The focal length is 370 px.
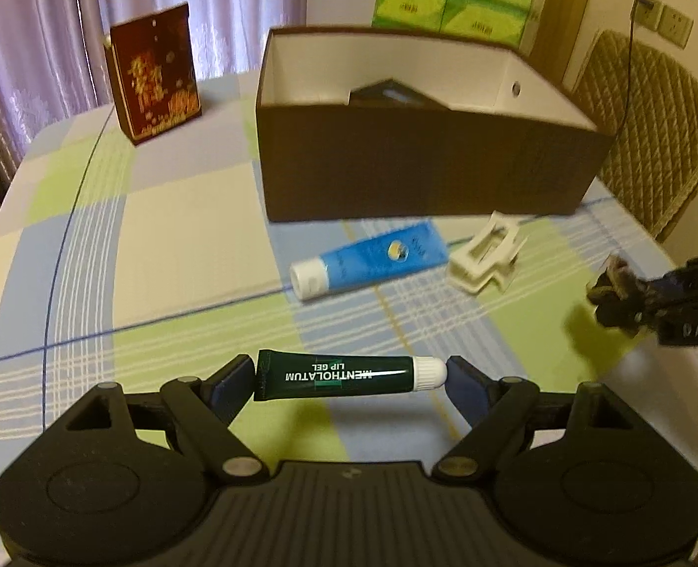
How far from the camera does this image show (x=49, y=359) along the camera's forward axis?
0.736 feet

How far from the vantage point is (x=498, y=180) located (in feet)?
1.031

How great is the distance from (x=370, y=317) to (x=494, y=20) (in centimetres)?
48.6

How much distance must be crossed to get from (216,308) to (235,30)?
1.305 meters

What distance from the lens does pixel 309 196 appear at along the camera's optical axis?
30.8cm

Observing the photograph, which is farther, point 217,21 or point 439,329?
point 217,21

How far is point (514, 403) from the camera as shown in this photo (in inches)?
3.37

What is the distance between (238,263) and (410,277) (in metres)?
0.145

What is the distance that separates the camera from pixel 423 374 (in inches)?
5.68

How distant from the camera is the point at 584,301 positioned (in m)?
0.300

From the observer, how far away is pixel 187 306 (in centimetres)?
27.1

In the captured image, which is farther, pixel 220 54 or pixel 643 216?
pixel 220 54

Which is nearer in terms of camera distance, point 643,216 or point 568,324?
point 568,324

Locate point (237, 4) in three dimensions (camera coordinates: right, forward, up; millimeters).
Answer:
(-409, 1009, 1009)

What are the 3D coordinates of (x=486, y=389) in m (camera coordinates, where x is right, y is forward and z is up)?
(0.044, 0.109, -0.034)

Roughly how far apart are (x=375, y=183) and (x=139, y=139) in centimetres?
32.0

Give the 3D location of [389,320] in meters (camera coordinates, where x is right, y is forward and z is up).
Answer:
(0.031, 0.280, -0.028)

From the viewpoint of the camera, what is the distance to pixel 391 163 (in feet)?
0.944

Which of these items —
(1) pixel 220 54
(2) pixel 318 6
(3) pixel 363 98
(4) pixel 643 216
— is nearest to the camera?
(3) pixel 363 98

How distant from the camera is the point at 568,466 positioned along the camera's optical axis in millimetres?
54

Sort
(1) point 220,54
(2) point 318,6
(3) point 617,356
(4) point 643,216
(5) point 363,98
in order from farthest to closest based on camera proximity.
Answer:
1. (1) point 220,54
2. (2) point 318,6
3. (4) point 643,216
4. (5) point 363,98
5. (3) point 617,356

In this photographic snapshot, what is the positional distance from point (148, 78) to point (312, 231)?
28.1 centimetres

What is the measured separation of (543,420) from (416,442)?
0.150m
